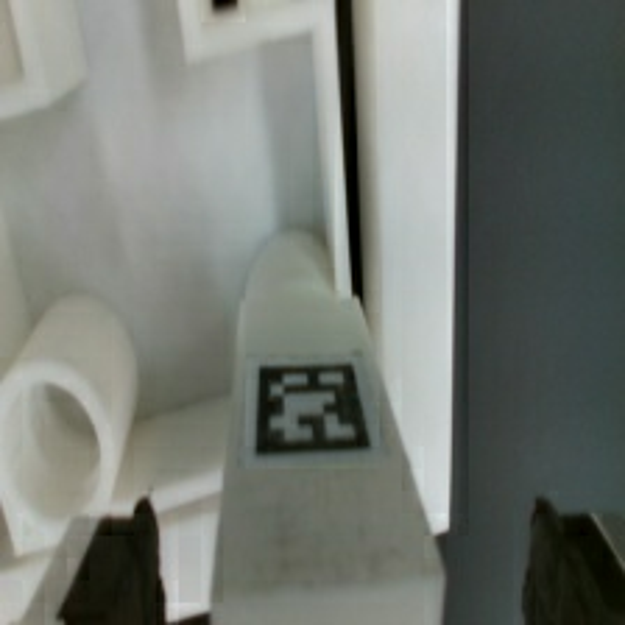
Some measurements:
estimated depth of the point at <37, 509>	13 centimeters
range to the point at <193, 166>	14 centimeters
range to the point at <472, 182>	15 centimeters
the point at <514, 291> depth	16 centimeters
